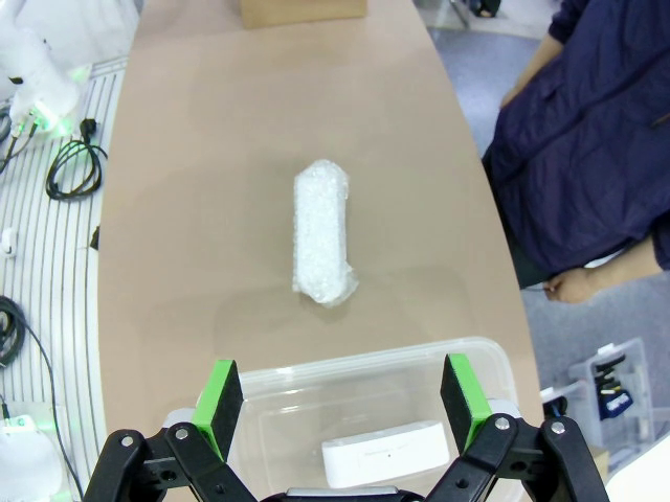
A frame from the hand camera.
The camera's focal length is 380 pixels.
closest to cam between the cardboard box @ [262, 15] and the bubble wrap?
The bubble wrap.

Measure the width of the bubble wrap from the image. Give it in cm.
About 5.7 centimetres.

